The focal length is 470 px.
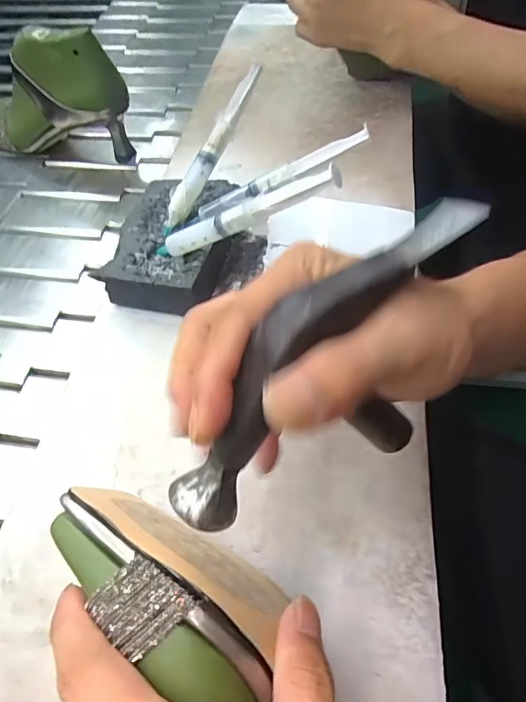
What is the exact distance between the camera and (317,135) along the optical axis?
48.7cm

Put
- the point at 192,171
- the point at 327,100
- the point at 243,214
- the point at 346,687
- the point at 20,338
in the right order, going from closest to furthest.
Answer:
the point at 346,687, the point at 243,214, the point at 192,171, the point at 20,338, the point at 327,100

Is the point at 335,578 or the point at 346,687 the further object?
the point at 335,578

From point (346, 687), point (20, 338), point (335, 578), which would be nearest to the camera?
point (346, 687)

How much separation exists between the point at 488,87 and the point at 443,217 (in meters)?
0.359

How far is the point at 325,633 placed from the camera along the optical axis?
0.787 ft

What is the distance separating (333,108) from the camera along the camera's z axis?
21.28 inches

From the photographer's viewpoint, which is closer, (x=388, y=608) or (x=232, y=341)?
(x=232, y=341)

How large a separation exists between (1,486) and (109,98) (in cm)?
43.8

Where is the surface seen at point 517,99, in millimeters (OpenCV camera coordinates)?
(247, -244, 454)

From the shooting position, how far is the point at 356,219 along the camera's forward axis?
1.476ft

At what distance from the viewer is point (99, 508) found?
20.3 cm

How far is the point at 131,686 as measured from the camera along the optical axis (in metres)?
0.159

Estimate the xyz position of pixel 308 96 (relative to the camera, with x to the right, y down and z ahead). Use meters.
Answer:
(0.054, -0.302, 0.557)

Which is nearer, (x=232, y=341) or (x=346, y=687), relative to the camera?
(x=232, y=341)

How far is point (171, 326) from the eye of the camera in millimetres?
358

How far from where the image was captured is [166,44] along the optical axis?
819mm

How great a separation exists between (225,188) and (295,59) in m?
0.336

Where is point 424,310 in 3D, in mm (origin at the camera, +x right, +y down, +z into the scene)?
(62, -15, 181)

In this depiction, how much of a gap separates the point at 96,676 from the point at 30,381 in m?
0.296

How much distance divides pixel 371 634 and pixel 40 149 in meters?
0.653

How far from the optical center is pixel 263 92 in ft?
1.821

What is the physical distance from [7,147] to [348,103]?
44.1 cm
